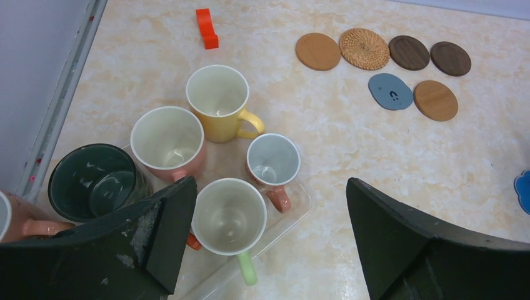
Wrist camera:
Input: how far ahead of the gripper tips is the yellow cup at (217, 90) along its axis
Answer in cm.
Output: It's 24.1 centimetres.
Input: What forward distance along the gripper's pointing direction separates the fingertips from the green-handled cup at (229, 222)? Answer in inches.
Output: The green-handled cup at (229, 222) is 3.5 inches ahead.
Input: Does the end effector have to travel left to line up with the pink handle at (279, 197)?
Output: No.
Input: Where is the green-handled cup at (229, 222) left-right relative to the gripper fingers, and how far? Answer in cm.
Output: Around 5.8 centimetres to the left.
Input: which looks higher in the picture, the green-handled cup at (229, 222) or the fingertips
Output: In the picture, the fingertips appear higher than the green-handled cup at (229, 222).
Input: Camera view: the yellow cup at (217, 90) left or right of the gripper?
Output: Left, I think.
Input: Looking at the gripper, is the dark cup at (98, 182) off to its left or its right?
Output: The answer is left.
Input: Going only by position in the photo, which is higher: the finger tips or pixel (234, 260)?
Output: The finger tips are higher in the photo.
